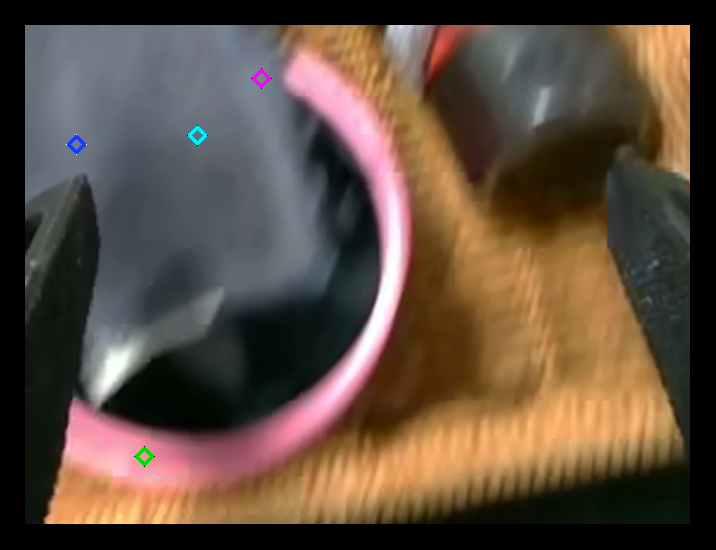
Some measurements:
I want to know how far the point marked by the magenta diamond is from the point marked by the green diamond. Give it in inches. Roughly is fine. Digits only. 3
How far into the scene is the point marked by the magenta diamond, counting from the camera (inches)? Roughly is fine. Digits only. 6
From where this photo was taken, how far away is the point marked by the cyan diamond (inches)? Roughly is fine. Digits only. 6
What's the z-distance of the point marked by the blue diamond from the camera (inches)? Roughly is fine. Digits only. 6
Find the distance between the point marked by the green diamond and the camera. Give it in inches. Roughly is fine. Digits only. 6
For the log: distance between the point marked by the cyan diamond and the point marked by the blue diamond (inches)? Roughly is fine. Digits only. 1
